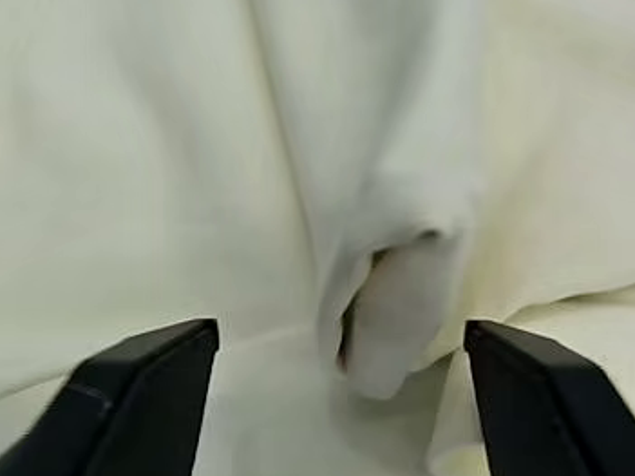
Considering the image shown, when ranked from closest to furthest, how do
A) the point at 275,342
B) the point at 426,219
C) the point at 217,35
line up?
the point at 426,219
the point at 275,342
the point at 217,35

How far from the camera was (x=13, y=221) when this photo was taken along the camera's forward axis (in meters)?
0.14

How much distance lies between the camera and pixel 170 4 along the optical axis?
0.16m

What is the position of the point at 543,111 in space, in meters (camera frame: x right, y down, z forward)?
(0.049, -0.027, 0.119)

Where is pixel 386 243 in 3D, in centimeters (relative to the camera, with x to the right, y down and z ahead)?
(1.1, 0.1, 9.1)

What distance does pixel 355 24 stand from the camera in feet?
0.44

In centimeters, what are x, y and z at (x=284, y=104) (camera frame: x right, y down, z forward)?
(-0.8, -3.2, 13.6)

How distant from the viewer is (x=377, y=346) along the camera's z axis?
3.80 inches

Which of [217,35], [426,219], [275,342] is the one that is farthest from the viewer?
[217,35]

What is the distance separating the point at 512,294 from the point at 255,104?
8.0cm

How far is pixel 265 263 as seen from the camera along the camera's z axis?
0.12 metres

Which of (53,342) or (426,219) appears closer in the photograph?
(426,219)

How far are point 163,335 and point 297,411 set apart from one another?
0.04 meters

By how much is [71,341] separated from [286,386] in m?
0.05

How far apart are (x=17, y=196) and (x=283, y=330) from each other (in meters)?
0.08

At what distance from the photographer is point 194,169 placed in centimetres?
13.9

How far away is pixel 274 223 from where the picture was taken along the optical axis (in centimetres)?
12.6

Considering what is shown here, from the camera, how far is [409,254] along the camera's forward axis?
9.1cm

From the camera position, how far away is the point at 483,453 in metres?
0.09

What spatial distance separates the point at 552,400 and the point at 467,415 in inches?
1.33

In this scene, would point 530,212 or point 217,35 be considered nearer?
point 530,212

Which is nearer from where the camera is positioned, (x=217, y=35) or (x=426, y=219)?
(x=426, y=219)

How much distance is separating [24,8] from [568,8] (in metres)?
0.15
